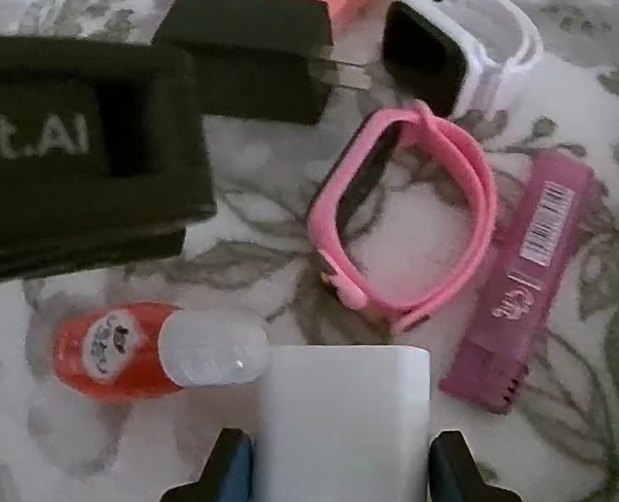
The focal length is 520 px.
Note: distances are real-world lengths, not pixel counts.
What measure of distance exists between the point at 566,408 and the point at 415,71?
0.114 metres

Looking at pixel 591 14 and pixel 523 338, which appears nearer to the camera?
pixel 523 338

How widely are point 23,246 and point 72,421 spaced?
137mm

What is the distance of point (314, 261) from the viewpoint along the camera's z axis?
0.516 feet

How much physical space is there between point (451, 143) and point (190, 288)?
91 mm

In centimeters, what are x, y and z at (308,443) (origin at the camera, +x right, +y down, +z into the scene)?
(0.0, 4.1, 10.8)

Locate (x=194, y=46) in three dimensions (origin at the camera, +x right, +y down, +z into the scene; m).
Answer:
(-0.036, -0.064, 0.151)

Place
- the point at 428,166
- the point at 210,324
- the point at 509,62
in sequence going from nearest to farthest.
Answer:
1. the point at 210,324
2. the point at 509,62
3. the point at 428,166

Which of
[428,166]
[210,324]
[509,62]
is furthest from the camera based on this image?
[428,166]

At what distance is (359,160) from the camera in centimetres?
14.7

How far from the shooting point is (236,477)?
0.097 m

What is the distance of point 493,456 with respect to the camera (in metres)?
0.127

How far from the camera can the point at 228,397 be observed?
0.147 m

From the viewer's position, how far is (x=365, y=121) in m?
0.152

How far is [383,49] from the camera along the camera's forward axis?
17.0 centimetres

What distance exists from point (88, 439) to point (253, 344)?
0.081m

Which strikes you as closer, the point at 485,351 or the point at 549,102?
the point at 485,351

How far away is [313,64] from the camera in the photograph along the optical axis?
149 mm

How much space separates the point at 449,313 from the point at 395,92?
0.262 feet

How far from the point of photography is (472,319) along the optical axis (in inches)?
5.29

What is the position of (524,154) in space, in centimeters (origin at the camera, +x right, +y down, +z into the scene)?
(6.9, -3.2, 15.7)

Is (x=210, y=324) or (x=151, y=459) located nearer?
(x=210, y=324)
